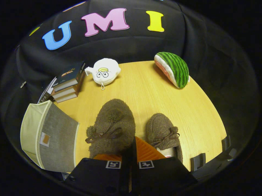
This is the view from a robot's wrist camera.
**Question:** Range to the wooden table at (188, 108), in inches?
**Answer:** approx. 12.4 inches

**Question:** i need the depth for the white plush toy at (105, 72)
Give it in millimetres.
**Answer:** approx. 422 millimetres

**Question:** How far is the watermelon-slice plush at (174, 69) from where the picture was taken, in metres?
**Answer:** approx. 0.362 metres

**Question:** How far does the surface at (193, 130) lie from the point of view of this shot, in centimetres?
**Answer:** approx. 24.5 centimetres

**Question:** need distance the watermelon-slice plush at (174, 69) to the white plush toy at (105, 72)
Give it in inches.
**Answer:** approx. 13.3 inches

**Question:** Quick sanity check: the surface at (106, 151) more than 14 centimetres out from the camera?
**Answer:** nope

